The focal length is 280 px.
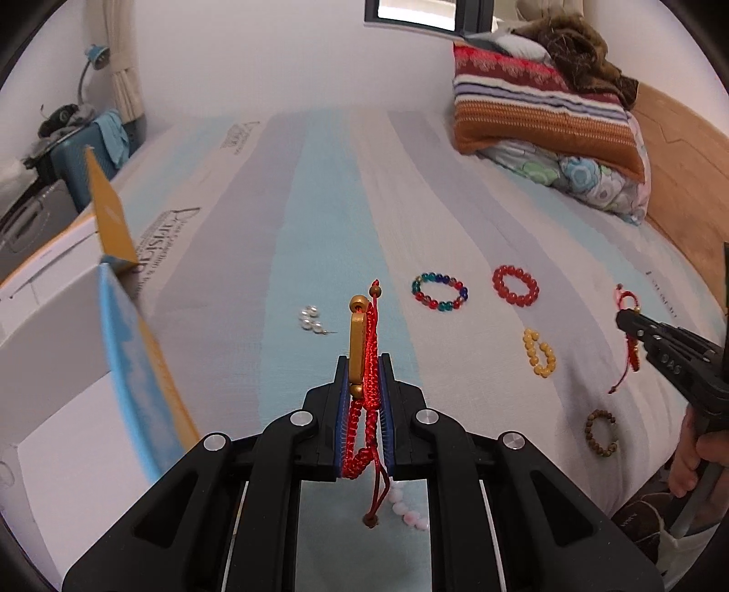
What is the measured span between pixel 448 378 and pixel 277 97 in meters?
1.15

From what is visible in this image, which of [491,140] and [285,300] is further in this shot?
[491,140]

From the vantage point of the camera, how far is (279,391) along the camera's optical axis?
23.1 cm

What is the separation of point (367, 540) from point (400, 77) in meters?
1.30

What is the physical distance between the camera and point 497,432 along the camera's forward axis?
213mm

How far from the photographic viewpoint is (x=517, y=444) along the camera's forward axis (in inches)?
2.38

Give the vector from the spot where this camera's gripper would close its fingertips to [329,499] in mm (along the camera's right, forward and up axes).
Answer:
(-25, 43, -118)

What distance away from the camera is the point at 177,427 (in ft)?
0.50

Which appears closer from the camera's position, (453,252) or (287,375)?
(287,375)

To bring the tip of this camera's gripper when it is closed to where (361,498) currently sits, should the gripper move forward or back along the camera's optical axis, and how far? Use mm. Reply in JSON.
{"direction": "forward", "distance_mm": 45}

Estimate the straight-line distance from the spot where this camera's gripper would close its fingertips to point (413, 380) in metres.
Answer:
0.13

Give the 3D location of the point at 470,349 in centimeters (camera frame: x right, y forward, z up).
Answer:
(11.2, 27.2, -5.2)

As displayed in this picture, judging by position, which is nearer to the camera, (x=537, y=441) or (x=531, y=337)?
(x=537, y=441)

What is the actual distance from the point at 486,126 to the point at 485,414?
801 mm

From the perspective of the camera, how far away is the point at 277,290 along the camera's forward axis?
0.31m

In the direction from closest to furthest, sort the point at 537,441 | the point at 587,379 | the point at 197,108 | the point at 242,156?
the point at 537,441 → the point at 587,379 → the point at 242,156 → the point at 197,108

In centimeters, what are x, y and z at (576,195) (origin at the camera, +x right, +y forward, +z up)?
(68.4, 65.7, 33.4)

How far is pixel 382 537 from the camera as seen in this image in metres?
0.15

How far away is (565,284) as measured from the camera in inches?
14.10

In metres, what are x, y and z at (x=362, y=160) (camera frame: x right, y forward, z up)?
(0.000, 0.628, 0.339)

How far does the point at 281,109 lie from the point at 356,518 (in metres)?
1.23

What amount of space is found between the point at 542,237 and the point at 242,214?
21.97 inches

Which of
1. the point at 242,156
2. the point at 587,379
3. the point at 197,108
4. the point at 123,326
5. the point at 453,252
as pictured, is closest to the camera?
the point at 123,326

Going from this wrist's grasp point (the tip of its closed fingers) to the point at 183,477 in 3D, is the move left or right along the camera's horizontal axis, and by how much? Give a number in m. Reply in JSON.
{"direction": "left", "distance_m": 0.044}

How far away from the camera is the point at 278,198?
0.48 metres

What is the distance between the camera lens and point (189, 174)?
22.90 inches

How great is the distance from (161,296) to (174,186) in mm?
419
